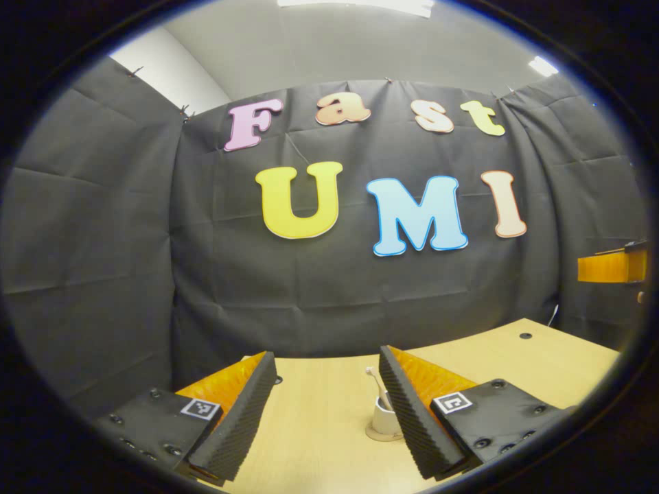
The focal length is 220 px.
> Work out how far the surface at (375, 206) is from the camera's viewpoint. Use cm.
84.3 centimetres
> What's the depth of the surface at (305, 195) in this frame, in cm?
84.4 centimetres
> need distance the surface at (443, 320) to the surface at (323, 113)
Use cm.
118.7 centimetres
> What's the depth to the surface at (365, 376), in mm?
599 millimetres
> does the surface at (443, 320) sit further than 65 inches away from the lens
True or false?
False
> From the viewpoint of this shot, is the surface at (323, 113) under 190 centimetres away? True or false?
True
